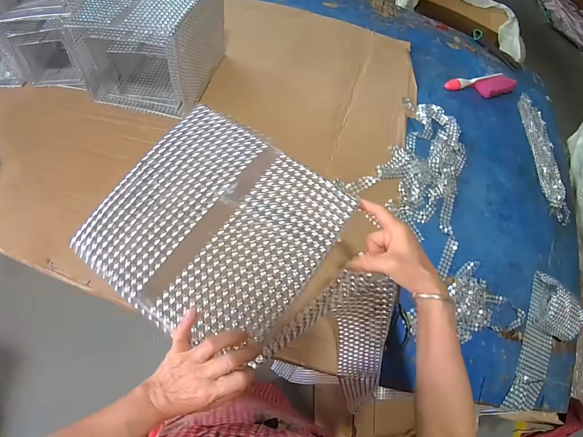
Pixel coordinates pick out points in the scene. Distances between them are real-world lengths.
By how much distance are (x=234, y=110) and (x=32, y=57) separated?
55.7cm

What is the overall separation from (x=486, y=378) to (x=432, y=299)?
40.4 centimetres

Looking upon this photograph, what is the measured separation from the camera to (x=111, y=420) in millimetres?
288

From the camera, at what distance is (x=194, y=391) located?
0.301 m

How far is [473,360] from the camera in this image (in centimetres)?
61.5

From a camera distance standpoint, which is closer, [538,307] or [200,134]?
[200,134]

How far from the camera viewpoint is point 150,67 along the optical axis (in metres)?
0.781

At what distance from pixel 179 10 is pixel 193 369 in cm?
58.3

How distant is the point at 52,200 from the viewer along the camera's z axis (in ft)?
2.028

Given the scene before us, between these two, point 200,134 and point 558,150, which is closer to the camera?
point 200,134

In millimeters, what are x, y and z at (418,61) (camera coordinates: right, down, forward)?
(393, -476, 950)

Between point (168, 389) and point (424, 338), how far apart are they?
0.959 feet

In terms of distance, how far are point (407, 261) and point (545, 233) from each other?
26.74 inches

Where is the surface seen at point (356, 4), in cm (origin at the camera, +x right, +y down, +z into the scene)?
(23.3, -71.2, 101.0)

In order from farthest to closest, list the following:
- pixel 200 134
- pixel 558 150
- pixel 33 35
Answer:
pixel 558 150
pixel 33 35
pixel 200 134

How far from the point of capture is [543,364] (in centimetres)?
62.5

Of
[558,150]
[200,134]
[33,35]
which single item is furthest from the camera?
[558,150]

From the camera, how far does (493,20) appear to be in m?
1.295

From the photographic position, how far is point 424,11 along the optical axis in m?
1.281

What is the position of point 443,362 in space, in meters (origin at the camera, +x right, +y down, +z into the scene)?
(0.177, 0.159, 0.351)

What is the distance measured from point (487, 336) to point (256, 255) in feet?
1.843

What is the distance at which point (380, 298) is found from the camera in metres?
0.455
